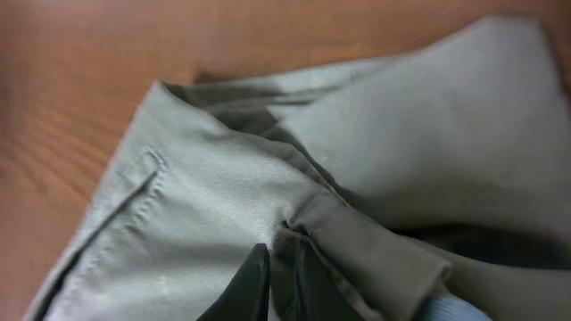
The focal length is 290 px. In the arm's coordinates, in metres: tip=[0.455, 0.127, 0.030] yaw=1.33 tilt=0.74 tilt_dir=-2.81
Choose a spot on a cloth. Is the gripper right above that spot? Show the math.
Cloth: pixel (395, 156)
Spot straight below the gripper: (318, 252)
Error right in the image ≈ 0.034 m
Error up in the image ≈ 0.039 m
Image right, in the arm's axes = (cos(yaw), sin(yaw)) = (cos(1.33), sin(1.33)) = (0.238, 0.971)
Image up, in the arm's axes = (-sin(yaw), cos(yaw)) = (-0.971, 0.238)
Move = error right × image right + error up × image up = 0.034 × (0.238, 0.971) + 0.039 × (-0.971, 0.238) = (-0.030, 0.042) m
Goal = tip + move = (0.455, 0.127) + (-0.030, 0.042) = (0.425, 0.169) m
Length of the move = √((-0.030)² + 0.042²) = 0.052 m
Lined up (within 0.02 m)? 0.052 ≥ 0.02, so no
